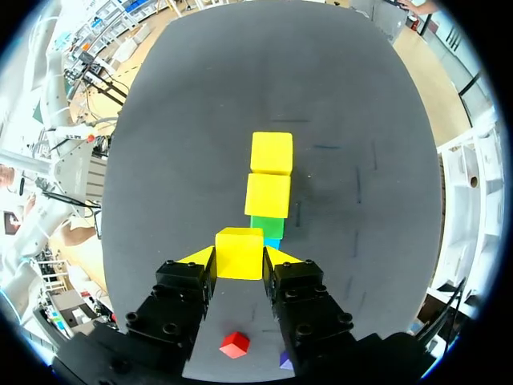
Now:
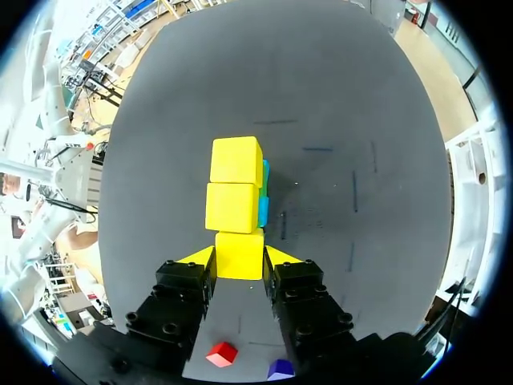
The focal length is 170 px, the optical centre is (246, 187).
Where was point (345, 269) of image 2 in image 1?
[351, 256]
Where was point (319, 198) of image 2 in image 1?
[327, 191]
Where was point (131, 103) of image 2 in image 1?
[138, 97]
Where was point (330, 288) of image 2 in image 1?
[338, 274]
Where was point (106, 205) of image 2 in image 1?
[109, 200]
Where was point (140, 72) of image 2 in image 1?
[146, 66]
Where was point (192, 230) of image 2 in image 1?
[206, 222]
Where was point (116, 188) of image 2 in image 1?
[121, 181]
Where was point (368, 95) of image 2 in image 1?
[369, 100]
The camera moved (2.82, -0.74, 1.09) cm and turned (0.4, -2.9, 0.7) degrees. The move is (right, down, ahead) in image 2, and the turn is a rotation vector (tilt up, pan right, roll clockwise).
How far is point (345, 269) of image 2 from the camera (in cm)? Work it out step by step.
In image 1: (351, 256)
Lens distortion: too large to triangulate
Depth by eye ≈ 15.2 cm
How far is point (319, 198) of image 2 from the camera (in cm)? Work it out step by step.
In image 1: (327, 191)
Lens distortion: too large to triangulate
Depth by eye ≈ 17.2 cm
